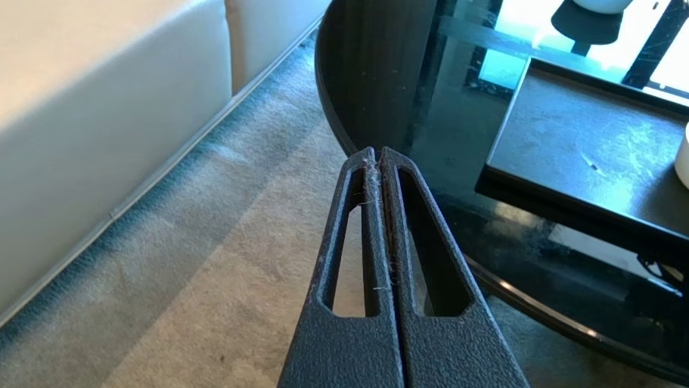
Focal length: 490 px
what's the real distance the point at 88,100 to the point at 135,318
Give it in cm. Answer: 39.9 cm
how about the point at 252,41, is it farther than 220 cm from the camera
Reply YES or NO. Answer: NO
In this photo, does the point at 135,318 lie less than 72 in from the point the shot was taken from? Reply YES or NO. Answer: YES
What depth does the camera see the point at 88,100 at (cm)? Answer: 67.5 cm
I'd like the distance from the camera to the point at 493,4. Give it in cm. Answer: 80.7 cm
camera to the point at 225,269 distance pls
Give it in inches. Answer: 37.6 in
